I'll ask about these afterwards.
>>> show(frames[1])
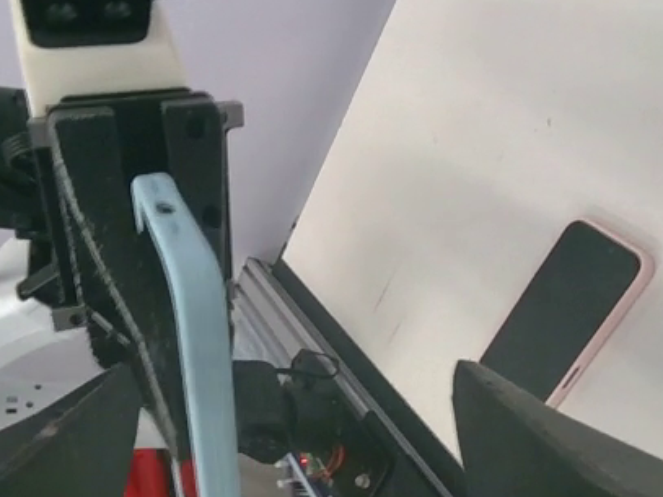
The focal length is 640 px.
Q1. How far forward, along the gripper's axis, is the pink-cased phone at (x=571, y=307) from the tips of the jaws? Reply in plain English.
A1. I'd say 0.199m.

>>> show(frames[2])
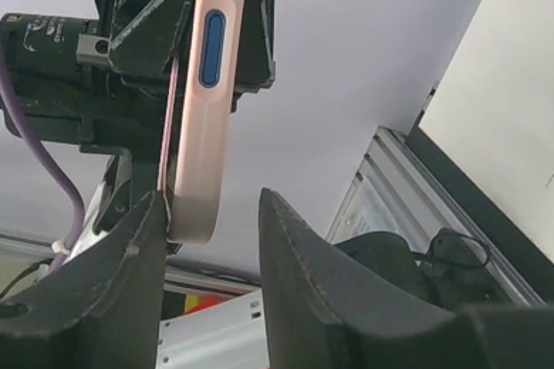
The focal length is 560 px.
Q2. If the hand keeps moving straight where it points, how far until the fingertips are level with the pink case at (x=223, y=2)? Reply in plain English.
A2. Roughly 0.029m ahead of the tips.

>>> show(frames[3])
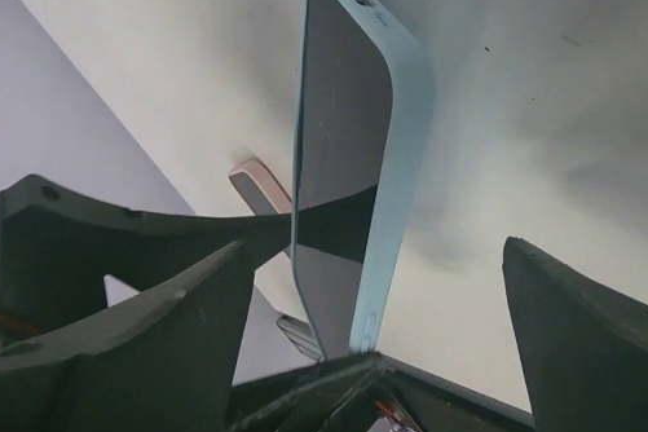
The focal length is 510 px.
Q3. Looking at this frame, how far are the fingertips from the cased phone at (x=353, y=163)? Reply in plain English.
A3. Roughly 0.028m.

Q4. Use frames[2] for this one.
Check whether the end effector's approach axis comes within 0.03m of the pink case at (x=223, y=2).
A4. no

